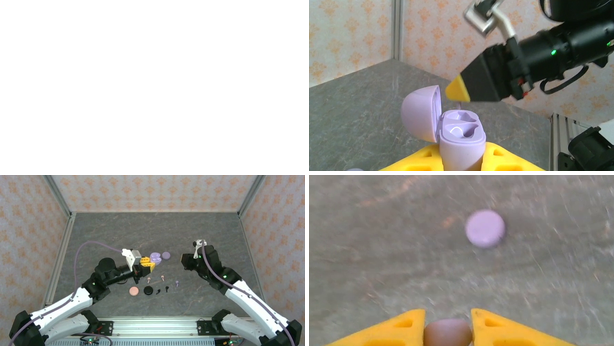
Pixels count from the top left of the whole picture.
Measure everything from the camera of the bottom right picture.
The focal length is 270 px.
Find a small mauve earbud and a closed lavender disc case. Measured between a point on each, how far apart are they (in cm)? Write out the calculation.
Small mauve earbud: at (447, 336), depth ~ 8.5 cm
Closed lavender disc case: at (485, 228), depth ~ 33.0 cm
Gap in the image plane ~ 5.3 cm
Depth gap = 33.0 - 8.5 = 24.5 cm
Distance = sqrt(gap in the image plane**2 + depth gap**2) = sqrt(5.3**2 + 24.5**2) = 25.1 cm
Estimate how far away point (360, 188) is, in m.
0.488
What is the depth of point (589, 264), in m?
0.285
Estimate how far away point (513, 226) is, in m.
0.338
